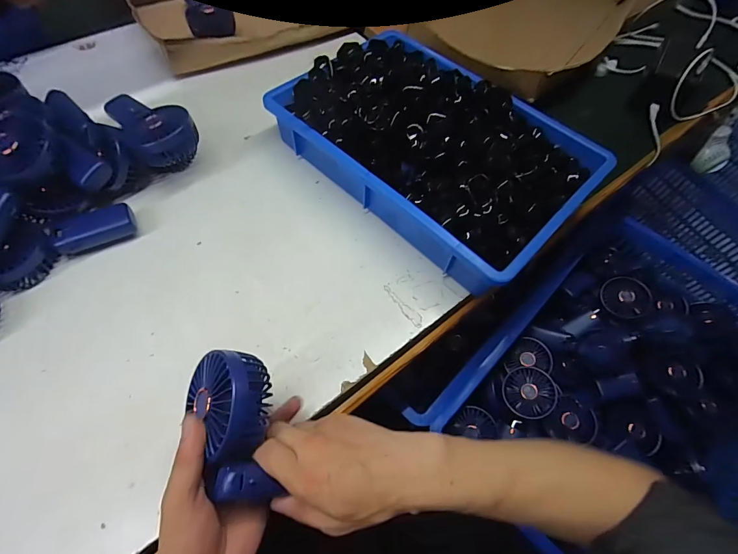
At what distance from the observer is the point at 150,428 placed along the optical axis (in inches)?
15.36

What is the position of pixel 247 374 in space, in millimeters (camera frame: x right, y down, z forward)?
(-95, 76, 289)

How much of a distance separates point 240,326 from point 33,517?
250mm

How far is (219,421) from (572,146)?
578 millimetres

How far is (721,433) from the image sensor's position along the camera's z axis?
26.09 inches

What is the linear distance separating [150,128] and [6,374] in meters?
0.331

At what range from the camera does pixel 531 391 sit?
649 mm

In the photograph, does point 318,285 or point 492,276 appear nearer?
point 492,276

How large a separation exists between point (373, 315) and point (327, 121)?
28.0cm

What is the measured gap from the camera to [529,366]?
69.8 cm

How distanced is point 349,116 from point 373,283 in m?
0.238

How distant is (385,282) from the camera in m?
0.488

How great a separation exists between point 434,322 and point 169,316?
0.326m

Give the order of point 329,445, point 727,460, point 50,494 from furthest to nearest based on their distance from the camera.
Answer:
point 727,460 > point 50,494 > point 329,445

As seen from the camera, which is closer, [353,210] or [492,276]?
[492,276]

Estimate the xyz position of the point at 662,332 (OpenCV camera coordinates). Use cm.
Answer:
(57.3, 10.8, 72.1)

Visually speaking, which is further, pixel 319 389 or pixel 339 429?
pixel 319 389

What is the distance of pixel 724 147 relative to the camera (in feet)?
3.088

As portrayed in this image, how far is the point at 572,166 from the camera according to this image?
541mm

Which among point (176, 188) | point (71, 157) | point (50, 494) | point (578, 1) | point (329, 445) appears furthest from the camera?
point (578, 1)

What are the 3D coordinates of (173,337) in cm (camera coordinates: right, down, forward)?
(-23.1, 7.2, 43.9)

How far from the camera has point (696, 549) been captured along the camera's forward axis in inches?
10.06

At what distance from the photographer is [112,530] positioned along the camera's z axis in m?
0.343
